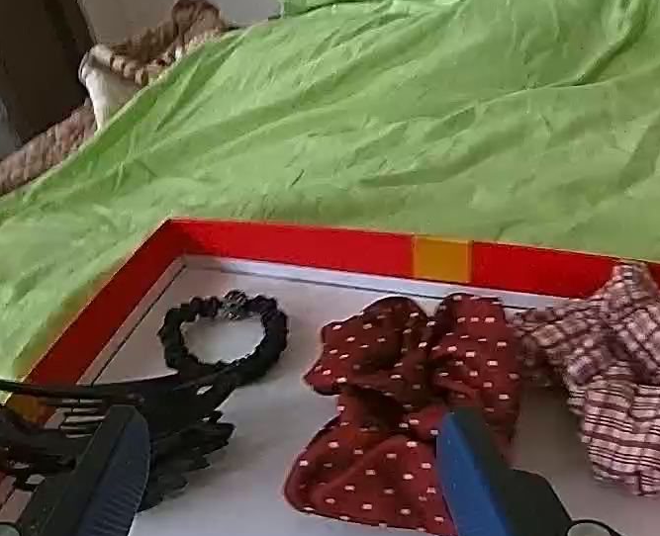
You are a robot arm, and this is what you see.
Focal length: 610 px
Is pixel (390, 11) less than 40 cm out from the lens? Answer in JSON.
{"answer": false}
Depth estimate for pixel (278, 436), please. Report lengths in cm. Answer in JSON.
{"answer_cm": 21.8}
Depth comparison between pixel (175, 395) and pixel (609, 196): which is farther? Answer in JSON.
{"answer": "pixel (609, 196)"}
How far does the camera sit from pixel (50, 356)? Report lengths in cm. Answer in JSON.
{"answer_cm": 23.8}
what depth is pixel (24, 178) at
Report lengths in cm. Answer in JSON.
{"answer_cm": 53.3}
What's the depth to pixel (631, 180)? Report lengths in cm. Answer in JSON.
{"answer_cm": 32.0}
